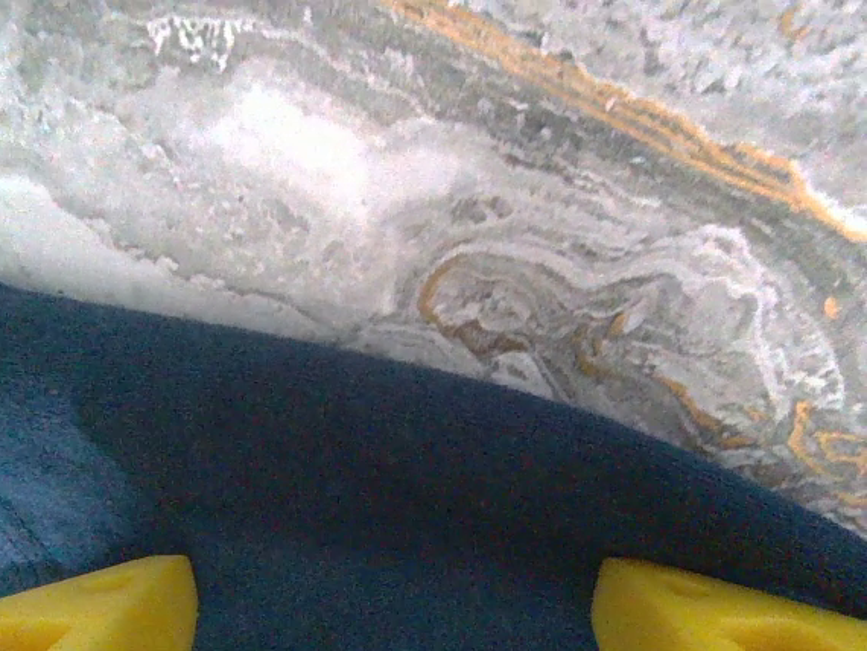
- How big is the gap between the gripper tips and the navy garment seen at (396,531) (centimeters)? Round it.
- My estimate: 1 cm.
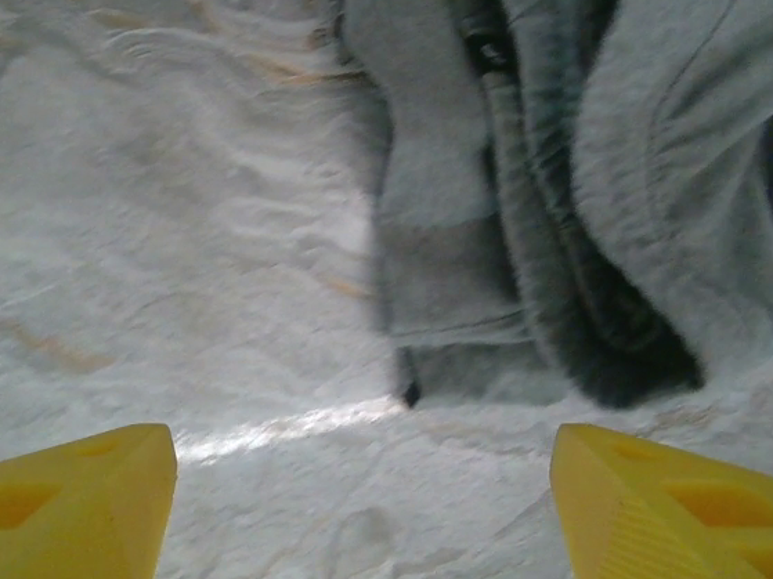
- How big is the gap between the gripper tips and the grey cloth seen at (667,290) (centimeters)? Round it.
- My estimate: 12 cm.
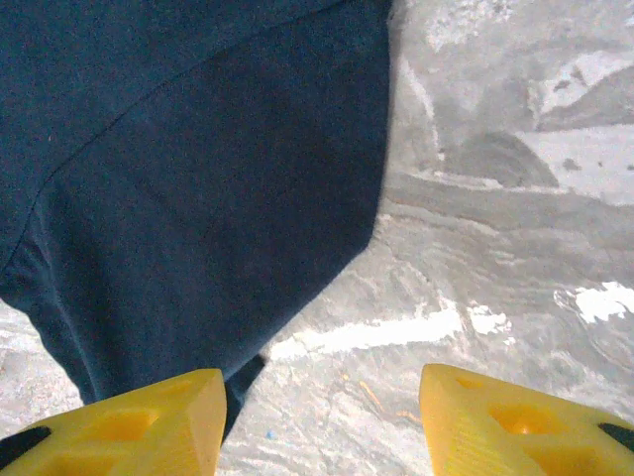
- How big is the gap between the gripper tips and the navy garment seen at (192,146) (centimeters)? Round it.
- My estimate: 9 cm.
